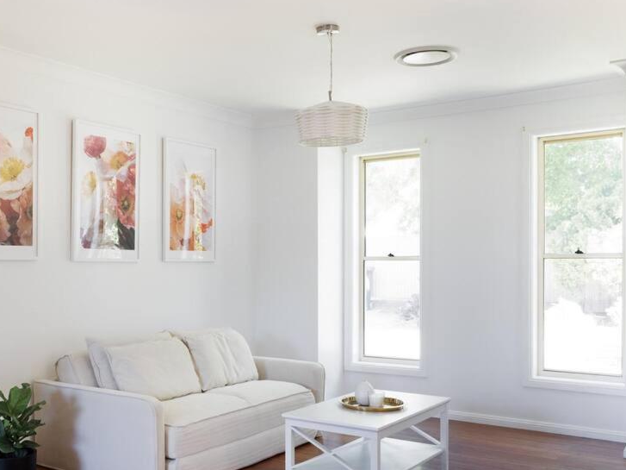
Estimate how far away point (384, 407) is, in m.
4.133
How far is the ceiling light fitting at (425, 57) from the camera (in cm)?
450.0
